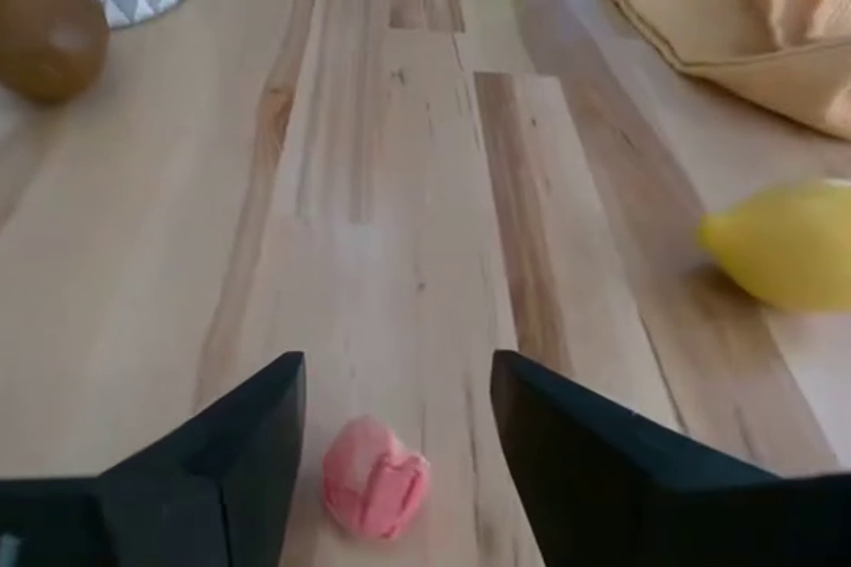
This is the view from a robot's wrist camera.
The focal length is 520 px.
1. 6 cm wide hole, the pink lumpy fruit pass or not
yes
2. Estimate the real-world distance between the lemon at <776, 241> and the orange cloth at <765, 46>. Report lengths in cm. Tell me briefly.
Straight line: 14.7 cm.
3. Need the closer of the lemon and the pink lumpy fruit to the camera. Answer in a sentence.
It's the pink lumpy fruit.
